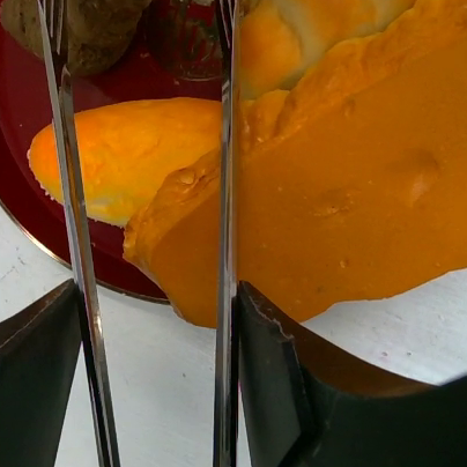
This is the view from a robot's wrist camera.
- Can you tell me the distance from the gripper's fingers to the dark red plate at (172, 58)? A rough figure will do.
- 6 inches
